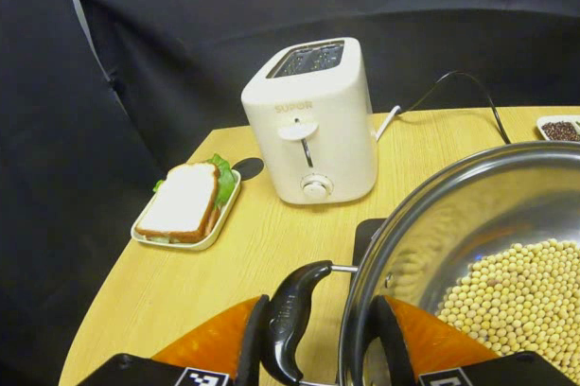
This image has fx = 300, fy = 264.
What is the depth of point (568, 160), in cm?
17.1
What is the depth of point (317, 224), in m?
0.32
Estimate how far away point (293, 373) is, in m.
0.10
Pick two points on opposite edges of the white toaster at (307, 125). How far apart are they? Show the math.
Real size ≈ 11.4 cm
Edge pixels: (254, 135), (370, 114)
Size in the image = √((370 − 254)² + (135 − 114)²) = 118 px
